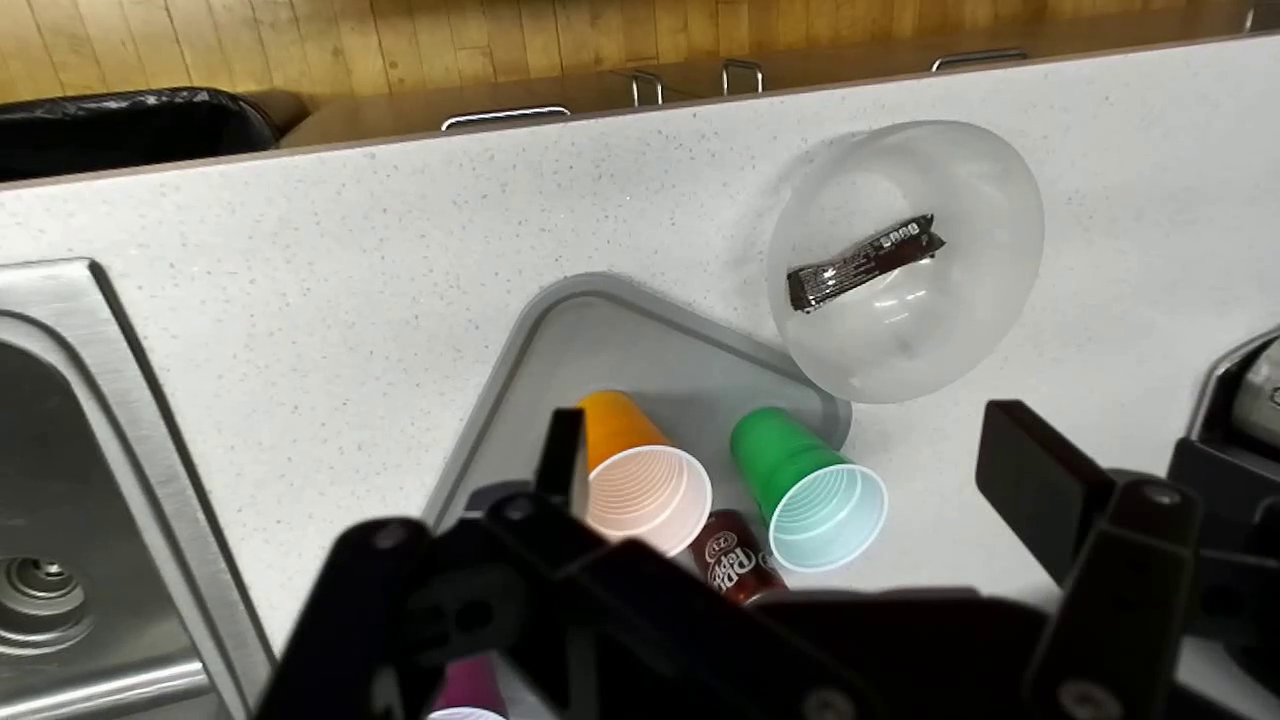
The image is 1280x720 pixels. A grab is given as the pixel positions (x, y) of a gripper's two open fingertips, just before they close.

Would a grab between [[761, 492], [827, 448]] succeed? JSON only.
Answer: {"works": false, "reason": "too_narrow"}

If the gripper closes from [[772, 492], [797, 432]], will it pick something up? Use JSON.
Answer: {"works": false, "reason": "slips"}

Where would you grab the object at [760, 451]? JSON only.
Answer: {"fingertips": [[746, 511], [839, 428]]}

